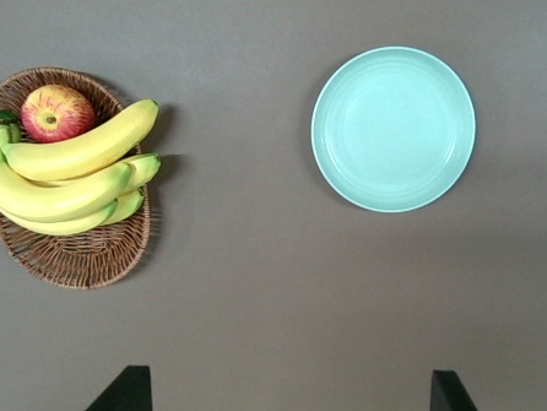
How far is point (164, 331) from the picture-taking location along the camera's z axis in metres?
0.684

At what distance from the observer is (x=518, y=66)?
55.6 cm

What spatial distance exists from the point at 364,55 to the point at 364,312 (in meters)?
0.336

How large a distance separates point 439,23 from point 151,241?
1.512 ft

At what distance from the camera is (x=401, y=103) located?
57.8 cm

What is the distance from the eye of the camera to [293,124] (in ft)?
1.979

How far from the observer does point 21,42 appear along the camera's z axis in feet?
2.036

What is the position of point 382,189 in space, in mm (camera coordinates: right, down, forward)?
(139, -20, 598)

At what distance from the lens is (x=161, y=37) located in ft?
1.967

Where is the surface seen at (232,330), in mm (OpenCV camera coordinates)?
(-57, 176, 672)

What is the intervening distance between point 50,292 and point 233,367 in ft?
0.904

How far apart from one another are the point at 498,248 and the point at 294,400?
0.360 m

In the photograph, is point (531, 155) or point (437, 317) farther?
point (437, 317)

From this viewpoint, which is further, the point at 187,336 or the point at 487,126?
the point at 187,336

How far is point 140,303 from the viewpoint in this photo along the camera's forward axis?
26.74 inches

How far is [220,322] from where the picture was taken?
67.2 centimetres

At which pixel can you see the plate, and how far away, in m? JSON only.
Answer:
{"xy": [393, 130], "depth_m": 0.586}

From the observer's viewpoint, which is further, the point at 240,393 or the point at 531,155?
the point at 240,393
